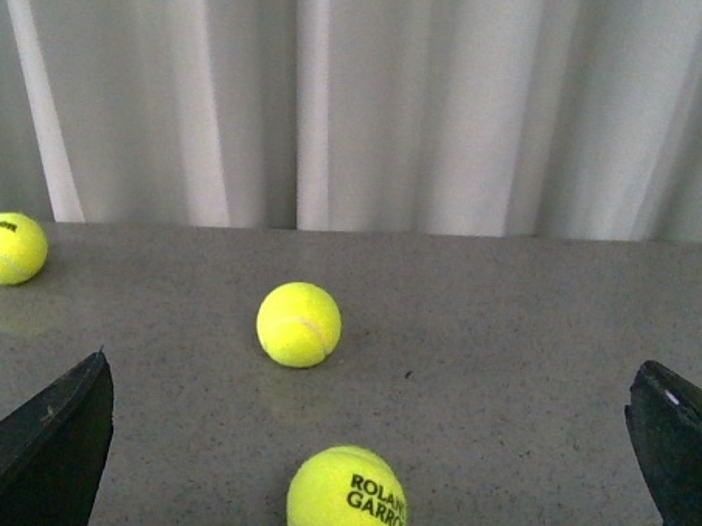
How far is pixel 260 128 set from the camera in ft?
2.090

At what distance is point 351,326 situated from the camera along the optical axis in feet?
1.816

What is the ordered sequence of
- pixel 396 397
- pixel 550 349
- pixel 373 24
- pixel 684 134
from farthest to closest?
1. pixel 684 134
2. pixel 373 24
3. pixel 550 349
4. pixel 396 397

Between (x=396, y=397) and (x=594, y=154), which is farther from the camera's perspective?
(x=594, y=154)

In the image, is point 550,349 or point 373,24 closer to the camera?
point 550,349

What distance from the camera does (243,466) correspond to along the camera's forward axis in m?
0.418

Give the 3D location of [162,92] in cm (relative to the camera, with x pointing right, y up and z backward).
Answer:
(-19.4, 17.6, -61.7)

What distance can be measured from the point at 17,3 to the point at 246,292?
0.341 metres

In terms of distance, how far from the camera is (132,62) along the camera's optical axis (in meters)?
0.608

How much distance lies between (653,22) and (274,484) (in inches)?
20.72

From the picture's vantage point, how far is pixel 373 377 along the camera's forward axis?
49.8 centimetres

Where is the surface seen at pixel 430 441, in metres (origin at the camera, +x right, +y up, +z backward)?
(0.056, -0.126, -0.447)

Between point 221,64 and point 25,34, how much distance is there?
0.614 feet

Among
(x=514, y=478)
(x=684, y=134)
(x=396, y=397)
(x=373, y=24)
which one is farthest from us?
(x=684, y=134)

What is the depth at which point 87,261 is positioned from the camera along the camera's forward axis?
625 millimetres

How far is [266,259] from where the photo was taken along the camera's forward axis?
0.644 meters

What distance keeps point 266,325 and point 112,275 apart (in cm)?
21.7

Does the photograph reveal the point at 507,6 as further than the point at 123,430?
Yes

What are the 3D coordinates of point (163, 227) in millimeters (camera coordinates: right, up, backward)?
(-214, 41, -693)

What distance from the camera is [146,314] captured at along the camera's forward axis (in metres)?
0.553

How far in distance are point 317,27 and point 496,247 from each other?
0.993 feet

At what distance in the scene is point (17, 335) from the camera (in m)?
0.519

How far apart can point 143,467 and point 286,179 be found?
36.8 centimetres
